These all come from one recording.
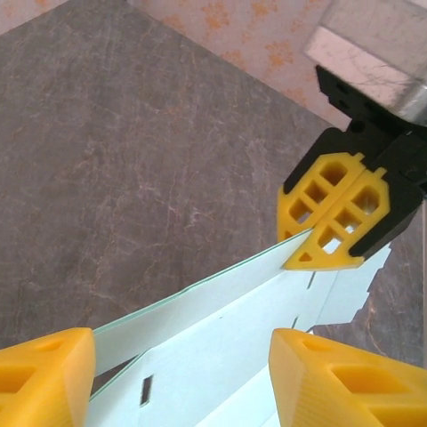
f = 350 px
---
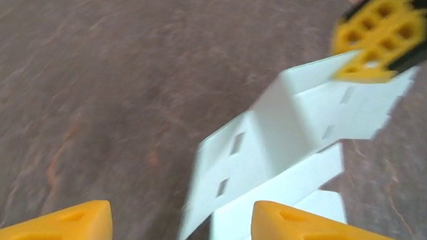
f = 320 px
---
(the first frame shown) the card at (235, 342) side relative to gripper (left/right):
Right.
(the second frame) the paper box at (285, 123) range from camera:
170 millimetres.
